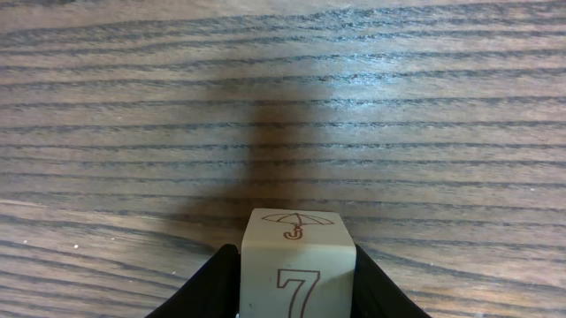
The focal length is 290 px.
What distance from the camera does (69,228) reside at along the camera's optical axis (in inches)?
4.18

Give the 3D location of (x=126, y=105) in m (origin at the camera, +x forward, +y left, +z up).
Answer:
(0.100, 0.055, 0.019)

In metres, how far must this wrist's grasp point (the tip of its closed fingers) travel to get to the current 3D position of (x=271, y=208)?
0.02

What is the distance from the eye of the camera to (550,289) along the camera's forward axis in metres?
0.11

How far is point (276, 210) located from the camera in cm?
10.1

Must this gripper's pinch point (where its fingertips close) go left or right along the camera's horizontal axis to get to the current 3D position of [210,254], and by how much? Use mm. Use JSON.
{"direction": "left", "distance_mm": 26}

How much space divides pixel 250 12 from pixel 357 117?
5.0cm

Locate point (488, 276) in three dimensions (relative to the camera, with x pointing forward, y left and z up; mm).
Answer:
(106, -77, -44)

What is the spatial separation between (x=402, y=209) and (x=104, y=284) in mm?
116

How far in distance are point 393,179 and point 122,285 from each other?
109mm

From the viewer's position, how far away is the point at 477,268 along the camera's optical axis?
10.6 cm

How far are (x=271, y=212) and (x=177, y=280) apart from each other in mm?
47

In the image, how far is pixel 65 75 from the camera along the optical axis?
0.324 feet

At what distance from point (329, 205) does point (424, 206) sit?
0.113ft

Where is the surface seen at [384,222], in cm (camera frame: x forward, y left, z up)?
(10.4, -3.7, -2.3)

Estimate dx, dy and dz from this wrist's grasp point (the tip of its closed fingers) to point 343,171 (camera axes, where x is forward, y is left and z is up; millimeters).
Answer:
(7, -22, 29)

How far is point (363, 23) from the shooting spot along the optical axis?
3.76 inches

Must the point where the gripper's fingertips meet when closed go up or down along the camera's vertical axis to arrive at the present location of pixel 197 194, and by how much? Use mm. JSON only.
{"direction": "up", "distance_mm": 21}

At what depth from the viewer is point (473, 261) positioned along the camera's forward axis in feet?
0.35

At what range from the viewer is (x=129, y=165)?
103 millimetres

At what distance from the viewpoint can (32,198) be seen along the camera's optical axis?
10.5 centimetres

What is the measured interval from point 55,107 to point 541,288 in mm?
189
